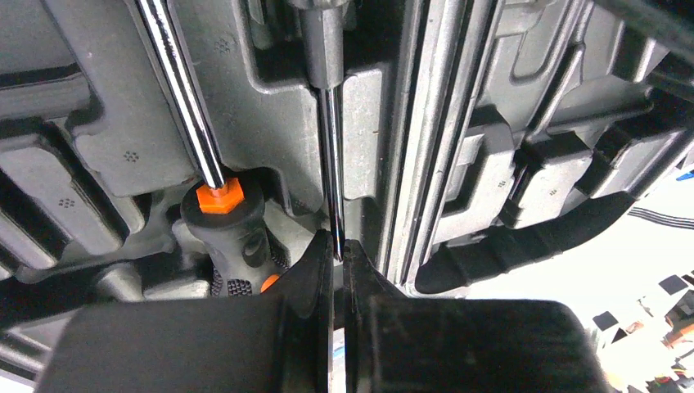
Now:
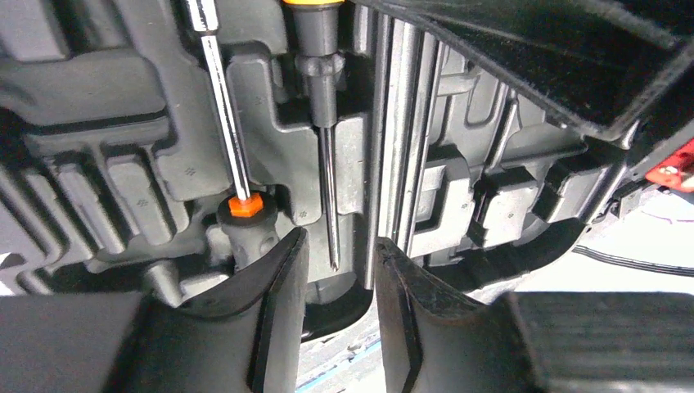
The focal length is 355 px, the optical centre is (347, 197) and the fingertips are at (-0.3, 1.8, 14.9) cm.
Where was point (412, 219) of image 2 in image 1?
[440, 204]
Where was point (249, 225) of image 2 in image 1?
[225, 226]
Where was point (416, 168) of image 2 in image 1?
[453, 141]
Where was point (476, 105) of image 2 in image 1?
[528, 51]
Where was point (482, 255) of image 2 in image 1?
[507, 232]
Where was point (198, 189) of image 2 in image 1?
[148, 180]
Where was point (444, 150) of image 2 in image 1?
[481, 113]
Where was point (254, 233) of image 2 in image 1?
[234, 235]
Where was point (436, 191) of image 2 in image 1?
[468, 167]
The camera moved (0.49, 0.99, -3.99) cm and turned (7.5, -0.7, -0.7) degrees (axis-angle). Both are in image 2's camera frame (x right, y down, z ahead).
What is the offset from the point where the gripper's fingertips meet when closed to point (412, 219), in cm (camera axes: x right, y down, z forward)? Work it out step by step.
Same point in image 1: (440, 204)
Lens distortion: small
Without the rotation = (440, 204) rotated by (-7.5, 0.7, 0.7) degrees = (445, 252)
Shift in x = 445 - 412 = 33 px
Pixels from centre = 445 - 347 = 98 px
Depth = (focal length * move right - pixels from centre * move ahead) / shift = (355 * 0.49 - 98 * (-3.99)) / 33 = (173.95 - (-391.02)) / 33 = 564.97 / 33 = 17.1 cm
Right of the camera = (x - centre x) * depth / focal length = (412 - 347) * 17.1 / 355 = 3.1 cm
Down from the camera = (y - centre y) * depth / focal length = (219 - 197) * 17.1 / 355 = 1.1 cm
From the fingertips = (right, down, depth) - fingertips = (3.1, 1.1, 17.1) - (-0.3, 1.8, 14.9) = (3.4, -0.7, 2.2) cm
Would the fingertips close on that exact spot? no
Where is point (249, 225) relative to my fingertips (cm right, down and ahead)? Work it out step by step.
Same point in image 1: (225, 226)
Lens distortion: small
Without the rotation = (225, 226) rotated by (-7.5, 0.7, 0.7) degrees = (227, 272)
Shift in y = 272 - 225 = 47 px
Pixels from centre = 272 - 197 = 75 px
Depth = (focal length * move down - pixels from centre * move ahead) / shift = (355 * 0.99 - 75 * (-3.99)) / 47 = (351.45 - (-299.25)) / 47 = 650.7 / 47 = 13.8 cm
Right of the camera = (x - centre x) * depth / focal length = (249 - 347) * 13.8 / 355 = -3.8 cm
Down from the camera = (y - centre y) * depth / focal length = (225 - 197) * 13.8 / 355 = 1.1 cm
From the fingertips = (right, down, depth) - fingertips = (-3.8, 1.1, 13.8) - (-0.3, 1.8, 14.9) = (-3.5, -0.7, -1.1) cm
Would the fingertips close on that exact spot? maybe
